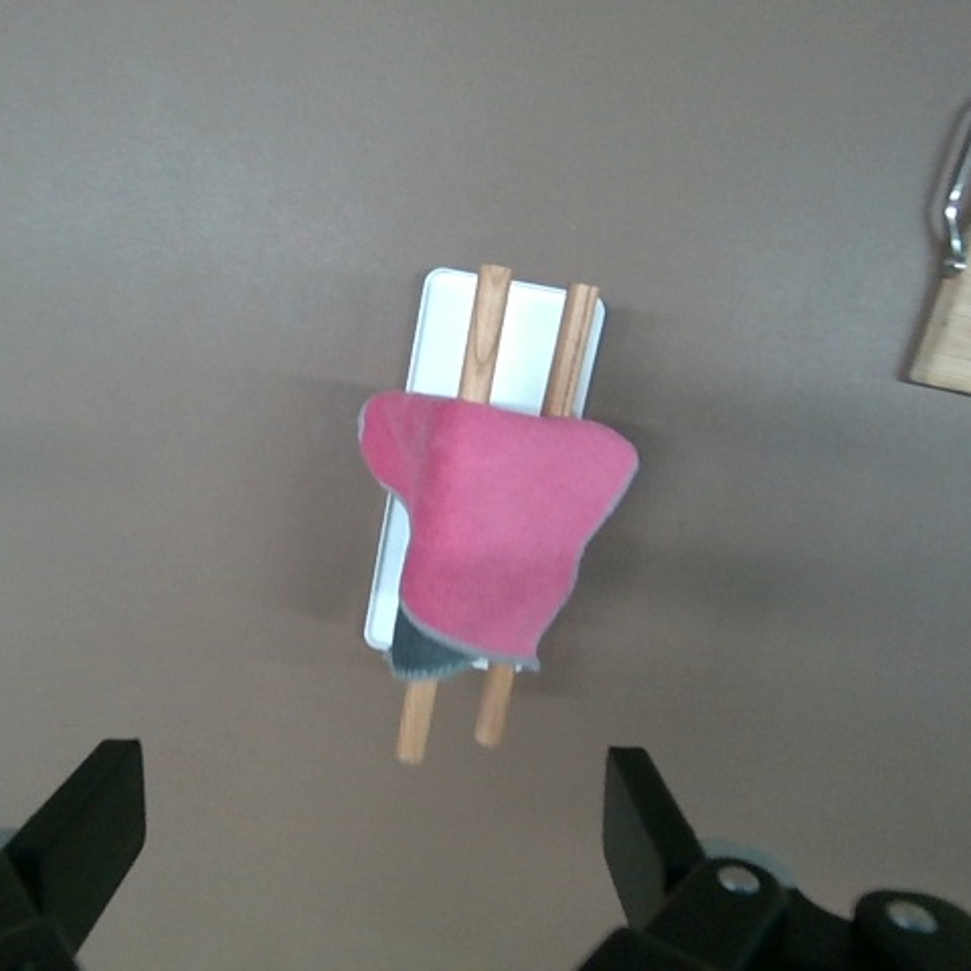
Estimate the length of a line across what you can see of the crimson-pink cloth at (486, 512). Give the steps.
Actual span ≈ 11.6 cm
Edges: (465, 652), (503, 411)
Span in pixels = √((503 − 465)² + (652 − 411)²) = 244 px
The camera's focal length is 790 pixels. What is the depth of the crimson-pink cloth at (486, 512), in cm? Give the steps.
Distance = focal length × actual span / span in pixels = 790 × 11.6 / 244 = 37.6 cm
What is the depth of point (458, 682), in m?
0.521
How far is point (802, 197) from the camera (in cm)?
44.4
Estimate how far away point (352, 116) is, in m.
0.442
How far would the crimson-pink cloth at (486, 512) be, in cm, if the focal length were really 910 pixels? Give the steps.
Distance = focal length × actual span / span in pixels = 910 × 11.6 / 244 = 43.3 cm
